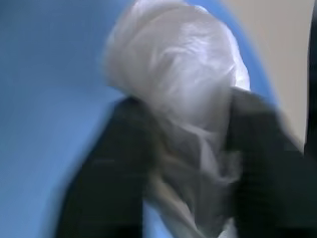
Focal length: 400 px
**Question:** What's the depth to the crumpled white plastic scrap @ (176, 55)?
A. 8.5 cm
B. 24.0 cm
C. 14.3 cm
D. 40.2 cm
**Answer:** A

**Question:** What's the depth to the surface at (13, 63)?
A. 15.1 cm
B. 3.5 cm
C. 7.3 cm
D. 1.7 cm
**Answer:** A

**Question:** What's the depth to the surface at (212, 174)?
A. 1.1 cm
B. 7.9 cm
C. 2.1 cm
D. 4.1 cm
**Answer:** B

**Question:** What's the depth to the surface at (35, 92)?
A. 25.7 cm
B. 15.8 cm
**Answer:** B

